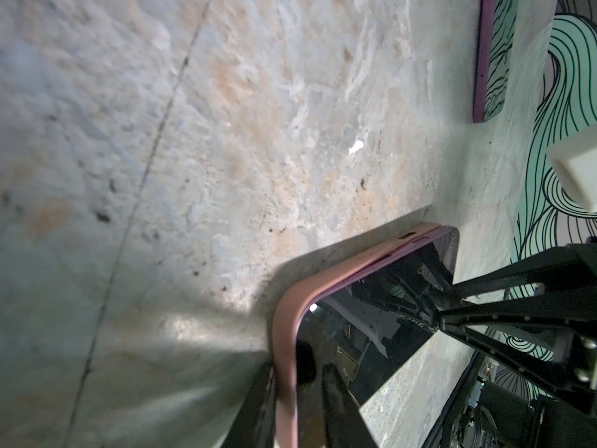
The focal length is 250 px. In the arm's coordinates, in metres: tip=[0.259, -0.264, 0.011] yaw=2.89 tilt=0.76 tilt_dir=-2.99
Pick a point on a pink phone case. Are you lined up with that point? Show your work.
Pink phone case: pixel (286, 350)
Where the gripper would land if lowered straight down: (293, 377)
Error right in the picture ≈ -0.006 m
Error up in the picture ≈ 0.015 m
Picture right, in the arm's axes = (cos(yaw), sin(yaw)) = (cos(2.89), sin(2.89)) = (-0.969, 0.249)
Picture up, in the arm's axes = (-sin(yaw), cos(yaw)) = (-0.249, -0.969)
Move = error right × picture right + error up × picture up = -0.006 × (-0.969, 0.249) + 0.015 × (-0.249, -0.969) = (0.002, -0.016) m
New position = tip + move = (0.259, -0.264) + (0.002, -0.016) = (0.261, -0.280) m
Length of the move = √(0.002² + (-0.016)²) = 0.016 m
Lined up (within 0.02 m)? 0.016 < 0.02, so yes
